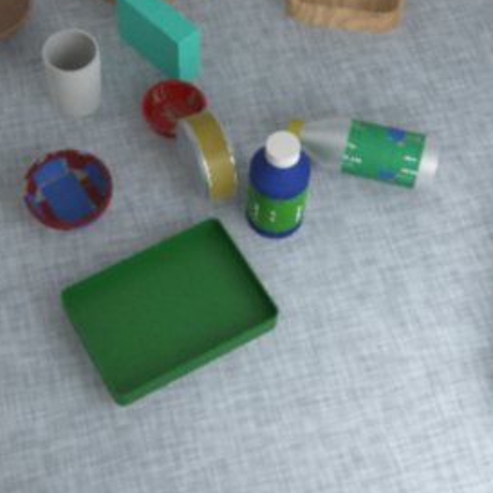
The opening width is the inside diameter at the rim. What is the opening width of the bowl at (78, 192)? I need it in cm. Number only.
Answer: 7.8
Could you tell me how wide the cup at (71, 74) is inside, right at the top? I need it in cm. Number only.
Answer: 5.0
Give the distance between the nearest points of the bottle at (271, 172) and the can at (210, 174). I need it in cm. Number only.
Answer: 0.9
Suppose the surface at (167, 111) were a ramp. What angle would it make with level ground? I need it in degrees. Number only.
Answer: 1
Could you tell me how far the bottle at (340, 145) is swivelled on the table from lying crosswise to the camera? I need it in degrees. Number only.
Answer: 14
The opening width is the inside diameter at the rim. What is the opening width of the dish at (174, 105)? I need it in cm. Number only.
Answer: 5.8
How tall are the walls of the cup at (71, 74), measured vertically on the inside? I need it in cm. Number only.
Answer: 6.9
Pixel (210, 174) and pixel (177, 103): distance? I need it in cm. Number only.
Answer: 14.6
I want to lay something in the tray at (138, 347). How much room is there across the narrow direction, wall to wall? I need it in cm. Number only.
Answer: 11.7
